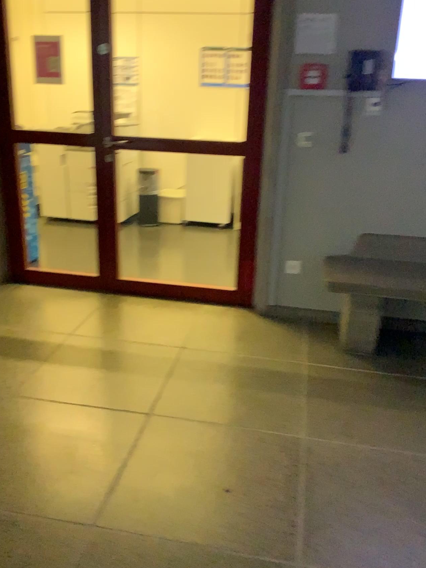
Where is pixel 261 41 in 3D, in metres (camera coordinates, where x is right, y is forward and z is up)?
(0.29, 3.15, 1.44)

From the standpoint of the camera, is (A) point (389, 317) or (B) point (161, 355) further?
(A) point (389, 317)

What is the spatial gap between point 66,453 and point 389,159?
2357mm

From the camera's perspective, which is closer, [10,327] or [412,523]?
[412,523]

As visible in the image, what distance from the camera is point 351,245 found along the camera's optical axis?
3.32 metres

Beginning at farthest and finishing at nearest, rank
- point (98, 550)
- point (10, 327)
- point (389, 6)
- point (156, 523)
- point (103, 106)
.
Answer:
point (103, 106), point (10, 327), point (389, 6), point (156, 523), point (98, 550)

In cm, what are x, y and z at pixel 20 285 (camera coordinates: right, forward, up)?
(-140, 385, -1)

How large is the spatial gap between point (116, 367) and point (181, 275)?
122 centimetres

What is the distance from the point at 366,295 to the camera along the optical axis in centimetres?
295

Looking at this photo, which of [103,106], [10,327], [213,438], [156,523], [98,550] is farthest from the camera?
[103,106]

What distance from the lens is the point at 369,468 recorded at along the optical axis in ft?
7.05

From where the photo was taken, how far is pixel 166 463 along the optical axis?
212cm

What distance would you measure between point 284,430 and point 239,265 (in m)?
1.52

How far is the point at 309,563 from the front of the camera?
170 cm

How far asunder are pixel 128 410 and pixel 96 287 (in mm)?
1553

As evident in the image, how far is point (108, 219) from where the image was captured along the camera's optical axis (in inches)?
146

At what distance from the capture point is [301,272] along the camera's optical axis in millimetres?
3451

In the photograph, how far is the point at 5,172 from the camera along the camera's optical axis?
3.66 m

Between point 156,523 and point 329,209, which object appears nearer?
point 156,523

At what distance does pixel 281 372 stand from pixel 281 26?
1.95 meters

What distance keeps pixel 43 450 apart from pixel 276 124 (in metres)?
2.20

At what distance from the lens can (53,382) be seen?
8.64 feet

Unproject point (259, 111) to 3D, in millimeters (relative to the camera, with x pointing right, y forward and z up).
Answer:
(285, 3271, 1061)
